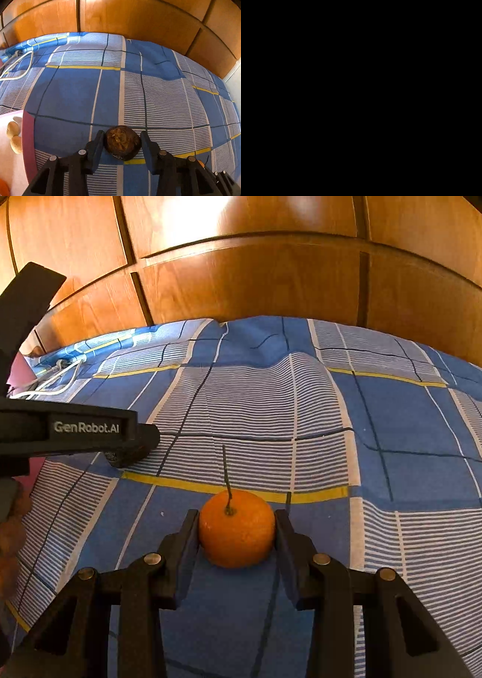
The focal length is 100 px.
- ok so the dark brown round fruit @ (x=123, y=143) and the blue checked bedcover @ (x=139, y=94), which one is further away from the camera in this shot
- the blue checked bedcover
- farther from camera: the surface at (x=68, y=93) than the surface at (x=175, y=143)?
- yes
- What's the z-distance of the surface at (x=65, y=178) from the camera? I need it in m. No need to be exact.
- 0.08 m
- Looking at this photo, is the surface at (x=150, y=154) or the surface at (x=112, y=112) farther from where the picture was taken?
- the surface at (x=112, y=112)
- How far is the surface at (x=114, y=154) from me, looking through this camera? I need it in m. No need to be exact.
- 0.10 m
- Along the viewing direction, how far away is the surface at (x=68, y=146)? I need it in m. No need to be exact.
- 0.10 m
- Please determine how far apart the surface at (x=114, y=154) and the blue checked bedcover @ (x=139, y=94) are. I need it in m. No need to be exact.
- 0.10 m
